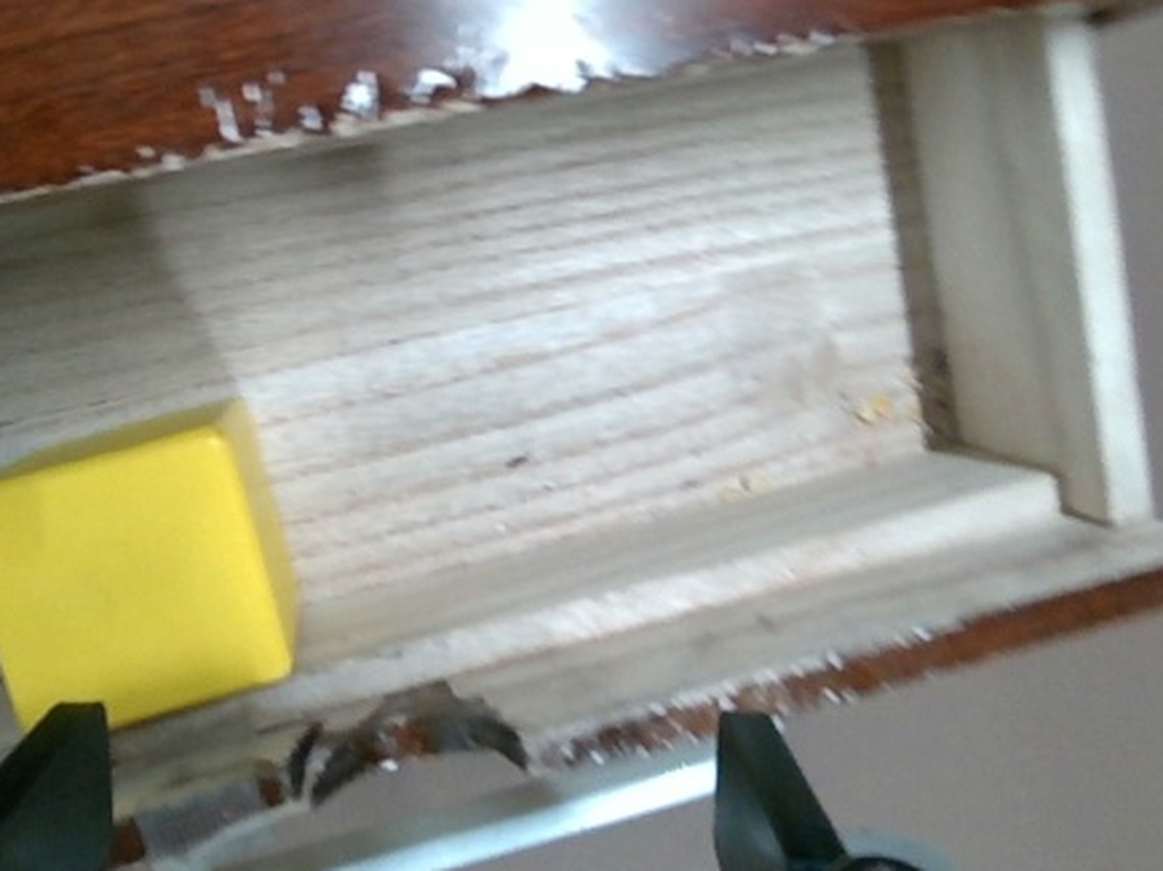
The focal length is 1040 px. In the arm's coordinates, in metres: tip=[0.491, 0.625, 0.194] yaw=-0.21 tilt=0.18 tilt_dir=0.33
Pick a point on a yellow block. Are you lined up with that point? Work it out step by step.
Yellow block: pixel (124, 549)
Going straight down, the gripper lands at: (402, 656)
Error right in the picture ≈ -0.050 m
Error up in the picture ≈ 0.026 m
Picture right, in the arm's axes = (cos(yaw), sin(yaw)) = (cos(-0.21), sin(-0.21)) = (0.978, -0.208)
Picture up, in the arm's axes = (-sin(yaw), cos(yaw)) = (0.208, 0.978)
Move = error right · picture right + error up · picture up = -0.050 · (0.978, -0.208) + 0.026 · (0.208, 0.978) = (-0.043, 0.036) m
Goal = tip + move = (0.491, 0.625) + (-0.043, 0.036) = (0.448, 0.661) m
Distance to move = √((-0.043)² + 0.036²) = 0.056 m
Lined up (within 0.02 m)? 0.056 ≥ 0.02, so no
